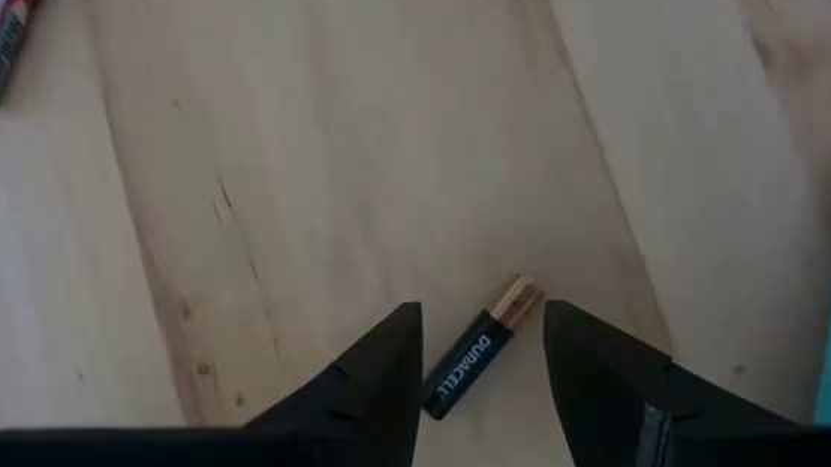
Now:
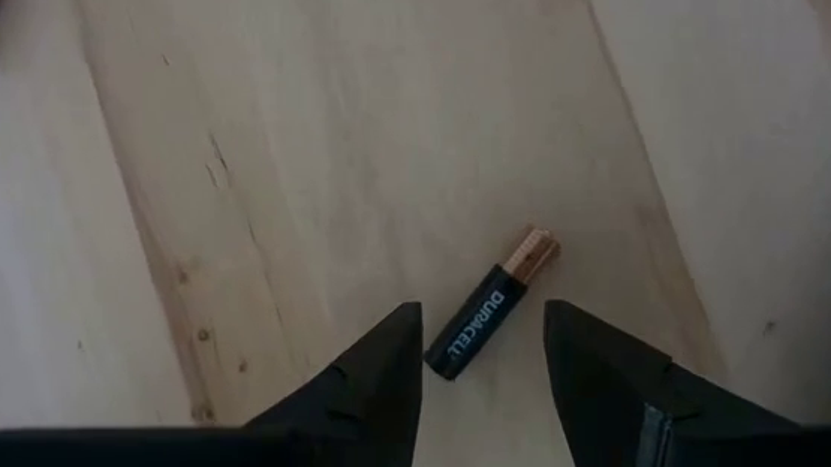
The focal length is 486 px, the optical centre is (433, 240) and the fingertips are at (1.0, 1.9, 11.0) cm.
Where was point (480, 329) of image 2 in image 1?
[467, 371]
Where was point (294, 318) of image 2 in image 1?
[291, 354]
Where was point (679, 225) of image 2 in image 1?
[654, 274]
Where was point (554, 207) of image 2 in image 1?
[538, 254]
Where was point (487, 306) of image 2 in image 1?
[475, 348]
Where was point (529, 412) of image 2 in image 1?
[517, 445]
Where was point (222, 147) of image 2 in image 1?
[227, 187]
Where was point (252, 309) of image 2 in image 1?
[251, 344]
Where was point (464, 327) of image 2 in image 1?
[453, 368]
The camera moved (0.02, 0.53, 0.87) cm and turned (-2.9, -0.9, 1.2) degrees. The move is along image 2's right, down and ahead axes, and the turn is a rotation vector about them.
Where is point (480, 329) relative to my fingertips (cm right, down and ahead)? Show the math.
Same point in image 1: (467, 371)
Lens distortion: small
With the camera's turn undone = (467, 371) rotated by (2.9, 0.9, -1.2) degrees = (477, 344)
Shift in y = 344 − 329 = 15 px
Pixels from centre = 344 − 240 = 104 px
Depth = (focal length × move down − pixels from centre × move ahead) / shift = (486 × 0.53 − 104 × 0.87) / 15 = (257.58 − 90.48) / 15 = 167.1 / 15 = 11.1 cm
Right of the camera = (x − centre x) × depth / focal length = (480 − 433) × 11.1 / 486 = 1.1 cm
Down from the camera = (y − centre y) × depth / focal length = (329 − 240) × 11.1 / 486 = 2.0 cm
Offset = (right, down, depth) − fingertips = (1.1, 2.0, 11.1) − (1.0, 1.9, 11.0) = (0.1, 0.1, 0.1) cm
Between the fingers? yes
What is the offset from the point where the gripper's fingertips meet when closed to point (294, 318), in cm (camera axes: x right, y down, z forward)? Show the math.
Same point in image 1: (291, 354)
Lens distortion: small, but the point shifts too little to triangulate reliably
Depth by eye ≈ 13.4 cm
Right of the camera = (x − centre x) × depth / focal length = (294 − 433) × 13.4 / 486 = -3.8 cm
Down from the camera = (y − centre y) × depth / focal length = (318 − 240) × 13.4 / 486 = 2.2 cm
Offset = (right, down, depth) − fingertips = (-3.8, 2.2, 13.4) − (1.0, 1.9, 11.0) = (-4.8, 0.3, 2.4) cm
Between the fingers? no
